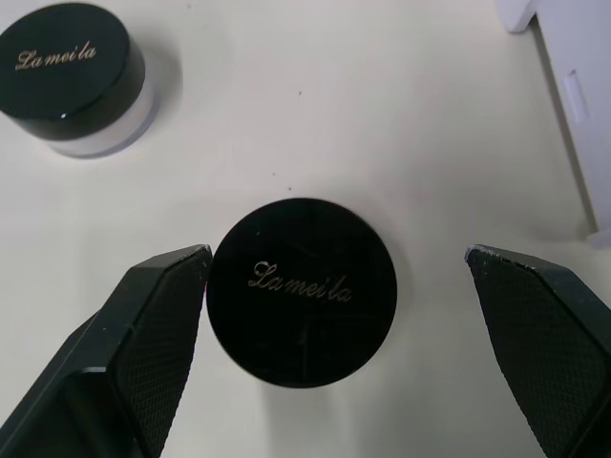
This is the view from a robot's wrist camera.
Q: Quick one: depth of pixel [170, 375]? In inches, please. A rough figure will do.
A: 3 in
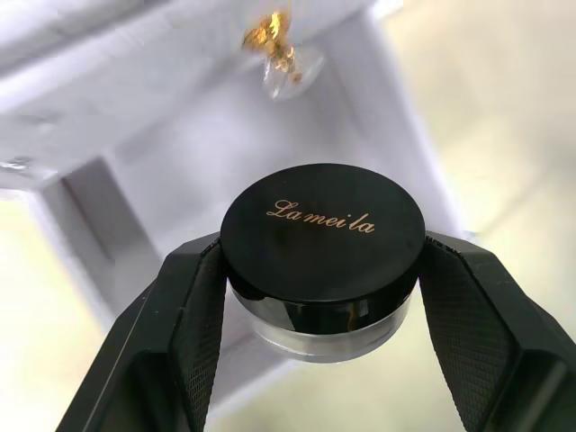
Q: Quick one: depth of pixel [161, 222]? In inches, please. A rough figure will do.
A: 6 in
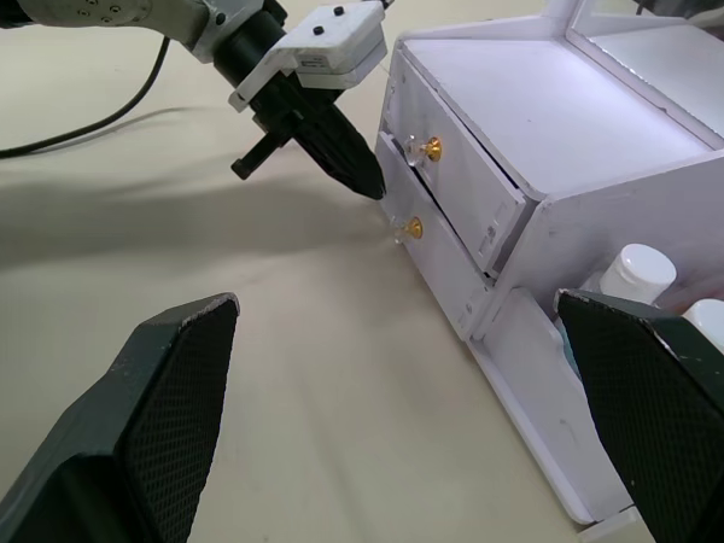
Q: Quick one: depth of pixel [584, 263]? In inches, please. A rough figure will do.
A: 10 in
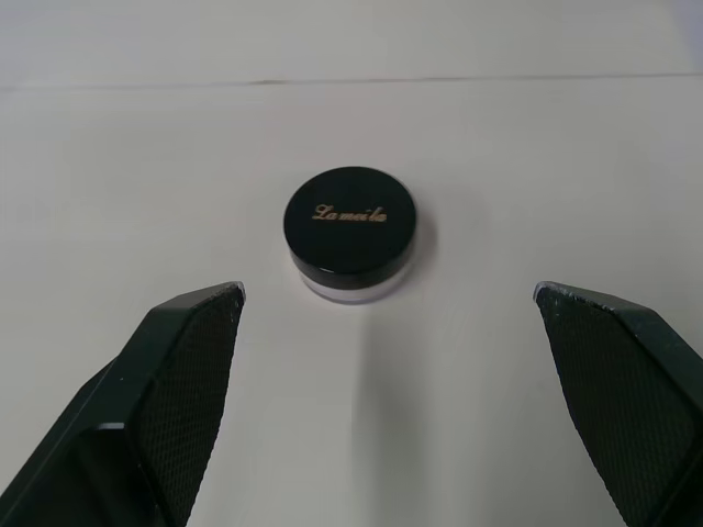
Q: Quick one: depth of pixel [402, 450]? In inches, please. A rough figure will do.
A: 6 in
